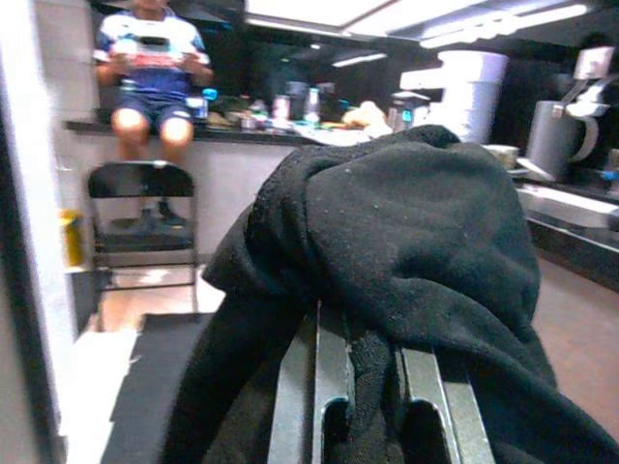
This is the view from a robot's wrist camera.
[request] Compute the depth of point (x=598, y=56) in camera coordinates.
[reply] ~102.6 centimeters
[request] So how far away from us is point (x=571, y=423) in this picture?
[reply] ~8.5 centimeters
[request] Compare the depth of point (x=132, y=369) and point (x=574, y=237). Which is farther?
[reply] point (x=132, y=369)
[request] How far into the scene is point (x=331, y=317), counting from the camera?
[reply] ~8.2 centimeters
